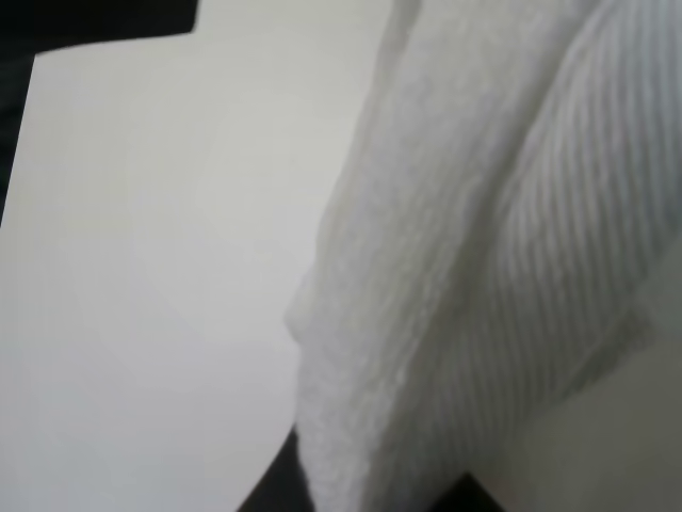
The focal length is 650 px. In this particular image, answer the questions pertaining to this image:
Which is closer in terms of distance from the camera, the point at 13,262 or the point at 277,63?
the point at 277,63

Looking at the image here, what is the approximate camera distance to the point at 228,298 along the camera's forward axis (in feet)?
1.185

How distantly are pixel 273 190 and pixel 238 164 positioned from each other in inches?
1.22

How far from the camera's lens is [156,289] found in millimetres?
406

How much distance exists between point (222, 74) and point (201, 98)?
0.021 meters

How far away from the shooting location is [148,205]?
408 millimetres

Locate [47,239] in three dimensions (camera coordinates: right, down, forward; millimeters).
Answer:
(-223, -15, 494)

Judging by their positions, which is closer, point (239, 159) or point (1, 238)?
point (239, 159)

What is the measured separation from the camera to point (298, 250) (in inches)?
12.83

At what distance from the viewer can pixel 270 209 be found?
1.109ft

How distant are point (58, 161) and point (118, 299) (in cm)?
12.4

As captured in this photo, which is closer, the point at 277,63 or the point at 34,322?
the point at 277,63

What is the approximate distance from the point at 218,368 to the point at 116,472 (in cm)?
13.5

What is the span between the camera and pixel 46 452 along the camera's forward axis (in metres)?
0.505

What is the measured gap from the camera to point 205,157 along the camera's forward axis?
0.370m

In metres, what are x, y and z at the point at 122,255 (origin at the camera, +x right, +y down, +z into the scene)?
(-0.145, -0.002, 0.429)

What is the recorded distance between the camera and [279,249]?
1.099 feet

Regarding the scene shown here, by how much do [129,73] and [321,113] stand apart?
17.1cm

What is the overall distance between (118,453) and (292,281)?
0.202 meters

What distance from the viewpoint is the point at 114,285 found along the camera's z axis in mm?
435

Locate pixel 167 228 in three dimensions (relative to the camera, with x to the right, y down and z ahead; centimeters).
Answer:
(-10.7, -1.8, 39.6)
